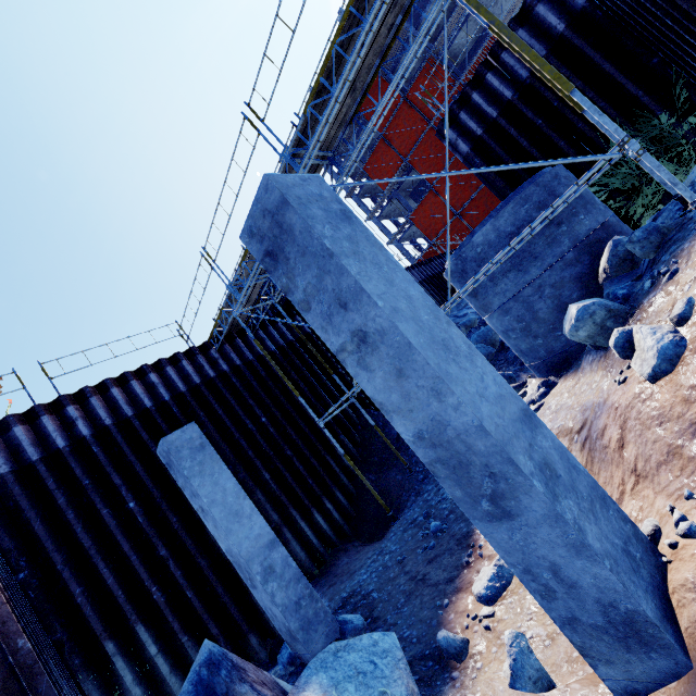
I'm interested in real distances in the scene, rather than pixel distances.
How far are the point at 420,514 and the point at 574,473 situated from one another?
6226mm

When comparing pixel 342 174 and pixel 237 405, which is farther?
pixel 237 405

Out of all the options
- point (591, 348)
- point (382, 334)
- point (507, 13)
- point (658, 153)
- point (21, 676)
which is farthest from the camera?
point (507, 13)

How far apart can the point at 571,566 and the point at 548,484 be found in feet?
1.63

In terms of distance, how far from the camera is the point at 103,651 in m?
6.64

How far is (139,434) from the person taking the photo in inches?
354

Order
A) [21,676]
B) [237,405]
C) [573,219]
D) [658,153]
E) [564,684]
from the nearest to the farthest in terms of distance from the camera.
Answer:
[564,684] → [21,676] → [573,219] → [658,153] → [237,405]

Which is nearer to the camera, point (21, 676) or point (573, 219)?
point (21, 676)

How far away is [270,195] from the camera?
98.3 inches

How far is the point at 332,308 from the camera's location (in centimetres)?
252

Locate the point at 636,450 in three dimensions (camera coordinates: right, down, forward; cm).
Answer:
(271, 97, 327)

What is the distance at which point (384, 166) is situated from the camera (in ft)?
126

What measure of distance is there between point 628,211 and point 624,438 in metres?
7.69

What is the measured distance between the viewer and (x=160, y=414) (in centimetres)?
956

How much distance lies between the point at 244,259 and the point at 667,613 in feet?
29.9

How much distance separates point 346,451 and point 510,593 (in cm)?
829

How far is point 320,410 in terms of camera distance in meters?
12.3

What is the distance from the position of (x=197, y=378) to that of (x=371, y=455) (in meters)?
6.20

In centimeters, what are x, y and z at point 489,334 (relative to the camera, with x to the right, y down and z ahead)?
(561, -54, 1377)

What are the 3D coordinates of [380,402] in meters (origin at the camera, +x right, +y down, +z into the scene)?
(0.24, 0.41, 2.57)

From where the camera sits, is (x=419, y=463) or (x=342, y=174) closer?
(x=342, y=174)

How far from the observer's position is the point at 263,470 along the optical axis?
10.1 m

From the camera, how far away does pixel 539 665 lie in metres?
2.63
